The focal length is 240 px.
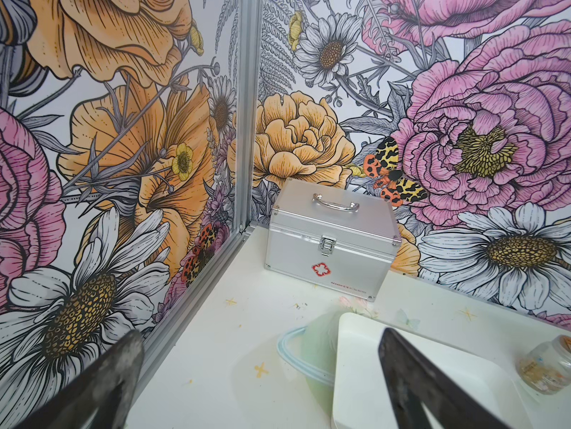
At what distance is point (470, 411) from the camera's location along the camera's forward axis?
6.5 cm

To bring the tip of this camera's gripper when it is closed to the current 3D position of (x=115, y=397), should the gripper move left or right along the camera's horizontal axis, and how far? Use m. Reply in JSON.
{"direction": "left", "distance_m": 0.049}

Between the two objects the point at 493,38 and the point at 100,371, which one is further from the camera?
the point at 493,38

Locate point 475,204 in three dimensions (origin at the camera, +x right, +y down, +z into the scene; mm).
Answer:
(394, -20, 539)

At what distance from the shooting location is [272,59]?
0.523 metres

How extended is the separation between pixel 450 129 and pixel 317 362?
47.8cm

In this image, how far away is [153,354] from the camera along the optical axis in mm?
410

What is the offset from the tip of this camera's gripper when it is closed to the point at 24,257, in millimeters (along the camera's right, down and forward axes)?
(-251, -8, 120)

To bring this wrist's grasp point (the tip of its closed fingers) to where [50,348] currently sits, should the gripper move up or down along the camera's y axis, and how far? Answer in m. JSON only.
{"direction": "down", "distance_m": 0.104}

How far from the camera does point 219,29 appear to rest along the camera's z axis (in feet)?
1.367

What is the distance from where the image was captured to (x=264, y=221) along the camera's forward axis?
0.744 meters

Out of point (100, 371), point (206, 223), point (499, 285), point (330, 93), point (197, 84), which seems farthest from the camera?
point (499, 285)

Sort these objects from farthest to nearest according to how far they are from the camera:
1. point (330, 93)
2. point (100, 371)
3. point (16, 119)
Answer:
point (330, 93)
point (16, 119)
point (100, 371)

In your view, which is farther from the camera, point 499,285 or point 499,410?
point 499,285

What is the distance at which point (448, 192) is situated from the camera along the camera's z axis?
54.5 centimetres

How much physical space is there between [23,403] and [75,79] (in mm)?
343

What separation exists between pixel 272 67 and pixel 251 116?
0.363 feet

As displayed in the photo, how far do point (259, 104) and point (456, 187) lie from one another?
469 mm

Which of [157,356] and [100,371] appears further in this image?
[157,356]

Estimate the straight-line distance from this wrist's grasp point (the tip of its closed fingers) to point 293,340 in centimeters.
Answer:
39.3

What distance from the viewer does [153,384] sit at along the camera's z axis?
0.359 m

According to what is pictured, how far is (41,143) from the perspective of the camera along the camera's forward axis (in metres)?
0.206

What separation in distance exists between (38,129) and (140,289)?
0.275 m

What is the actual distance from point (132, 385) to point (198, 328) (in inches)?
15.53

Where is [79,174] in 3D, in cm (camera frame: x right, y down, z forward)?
(-23.0, -4.2, 24.7)

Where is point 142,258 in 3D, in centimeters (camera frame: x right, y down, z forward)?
(-23.8, 6.8, 37.9)

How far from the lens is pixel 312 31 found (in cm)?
47.7
